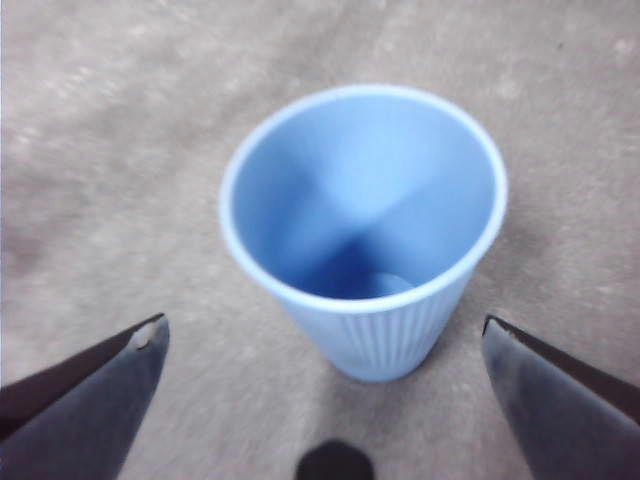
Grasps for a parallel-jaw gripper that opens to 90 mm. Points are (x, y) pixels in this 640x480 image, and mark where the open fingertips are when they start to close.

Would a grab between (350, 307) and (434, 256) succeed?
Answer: No

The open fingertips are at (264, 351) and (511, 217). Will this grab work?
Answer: Yes

